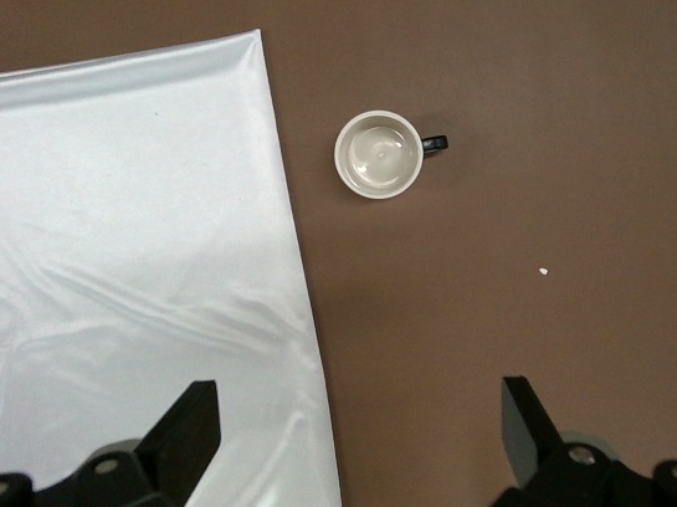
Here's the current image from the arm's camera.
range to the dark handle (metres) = 0.53
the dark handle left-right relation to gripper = right
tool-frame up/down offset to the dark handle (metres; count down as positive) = -0.09
